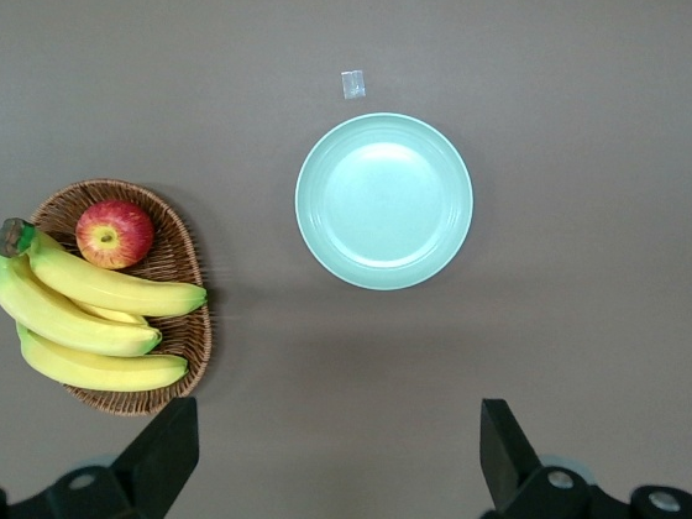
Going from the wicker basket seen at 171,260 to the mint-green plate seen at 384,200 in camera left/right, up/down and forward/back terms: 25 centimeters to the right, 7 centimeters up and 0 centimeters forward.
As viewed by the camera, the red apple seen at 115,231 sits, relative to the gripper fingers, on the left.
